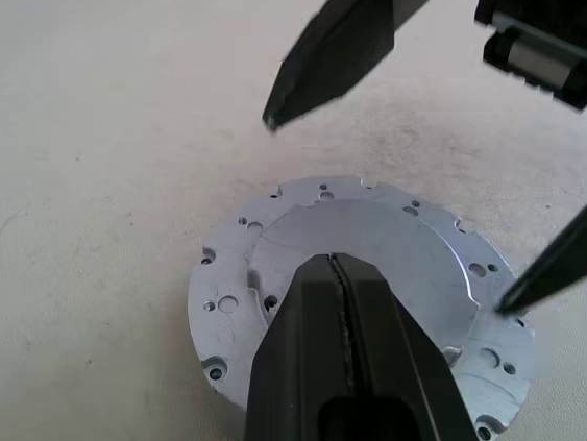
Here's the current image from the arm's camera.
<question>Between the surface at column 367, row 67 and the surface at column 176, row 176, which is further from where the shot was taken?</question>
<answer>surface at column 176, row 176</answer>
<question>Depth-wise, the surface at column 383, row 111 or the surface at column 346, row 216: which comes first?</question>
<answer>surface at column 346, row 216</answer>
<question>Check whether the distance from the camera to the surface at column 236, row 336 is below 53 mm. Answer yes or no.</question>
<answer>no</answer>
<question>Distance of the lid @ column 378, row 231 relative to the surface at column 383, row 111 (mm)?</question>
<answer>133</answer>
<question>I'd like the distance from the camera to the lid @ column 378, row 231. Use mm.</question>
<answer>130</answer>
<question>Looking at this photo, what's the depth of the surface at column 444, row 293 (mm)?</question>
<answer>115</answer>
